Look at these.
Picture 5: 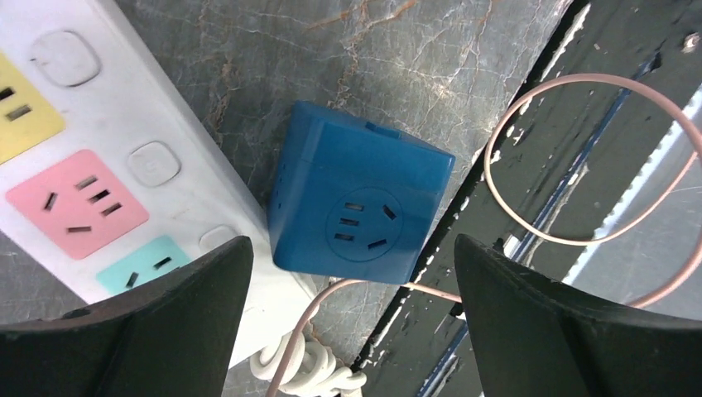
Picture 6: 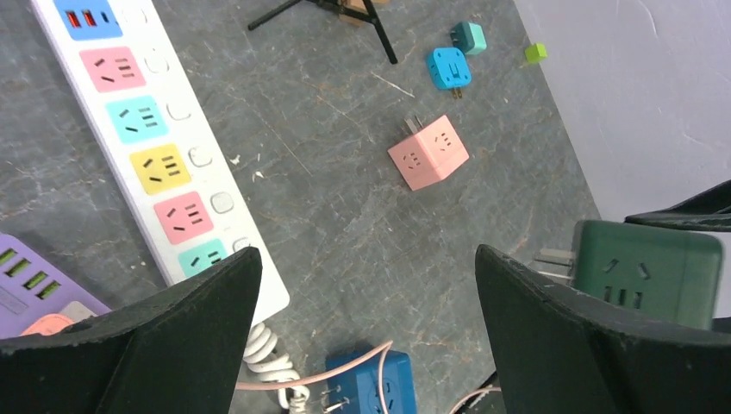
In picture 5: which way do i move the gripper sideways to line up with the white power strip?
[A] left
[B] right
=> [A] left
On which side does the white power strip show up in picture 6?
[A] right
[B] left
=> [B] left
